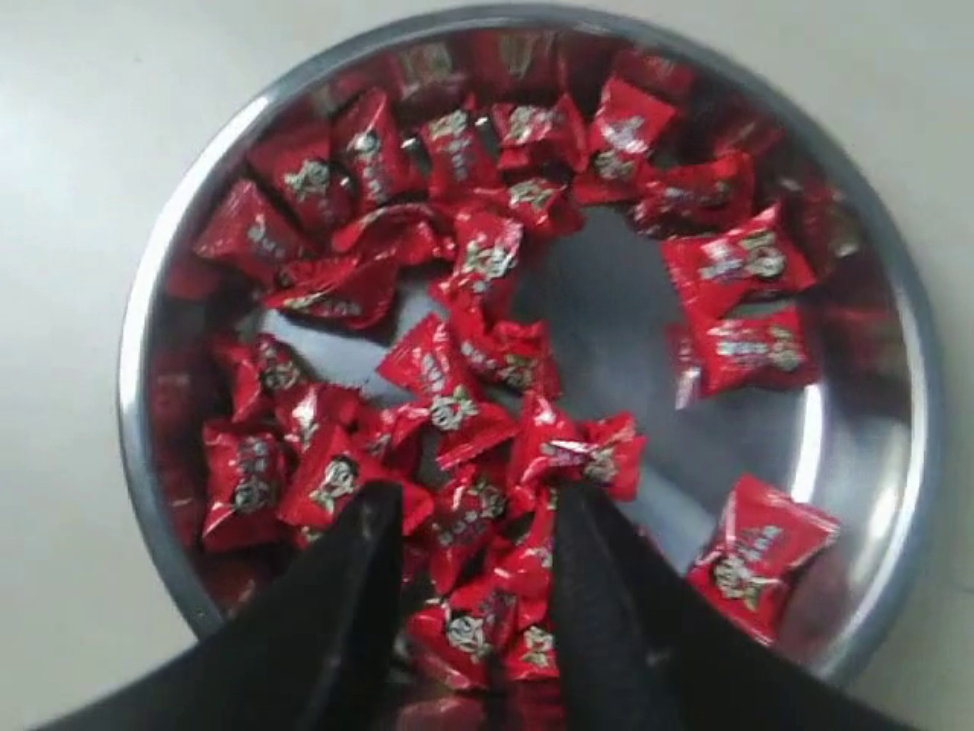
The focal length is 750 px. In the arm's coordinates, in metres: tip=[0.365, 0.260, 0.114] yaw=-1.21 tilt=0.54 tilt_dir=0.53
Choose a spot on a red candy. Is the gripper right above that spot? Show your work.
Red candy: at (769, 533)
Spot straight below the gripper: (510, 503)
Offset right in the image: about 0.074 m
Offset up in the image: about -0.007 m
Image right, in the arm's axes = (cos(yaw), sin(yaw)) = (cos(-1.21), sin(-1.21)) = (0.353, -0.936)
Image up, in the arm's axes = (-sin(yaw), cos(yaw)) = (0.936, 0.353)
Move = offset right * image right + offset up * image up = 0.074 * (0.353, -0.936) + (-0.007) * (0.936, 0.353) = (0.020, -0.072) m
Goal = tip + move = (0.365, 0.260) + (0.020, -0.072) = (0.385, 0.188) m
Distance to move = sqrt(0.020^2 + (-0.072)^2) = 0.075 m
Lined up (within 0.02 m)? 0.075 >= 0.02, so no
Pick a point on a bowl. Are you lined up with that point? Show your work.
Bowl: at (849, 442)
Spot straight below the gripper: (510, 503)
Offset right in the image: about 0.102 m
Offset up in the image: about 0.020 m
Image right, in the arm's axes = (cos(yaw), sin(yaw)) = (cos(-1.21), sin(-1.21)) = (0.353, -0.936)
Image up, in the arm's axes = (-sin(yaw), cos(yaw)) = (0.936, 0.353)
Move = offset right * image right + offset up * image up = 0.102 * (0.353, -0.936) + 0.020 * (0.936, 0.353) = (0.055, -0.088) m
Goal = tip + move = (0.365, 0.260) + (0.055, -0.088) = (0.420, 0.172) m
Distance to move = sqrt(0.055^2 + (-0.088)^2) = 0.104 m
Lined up (within 0.02 m)? 0.104 >= 0.02, so no
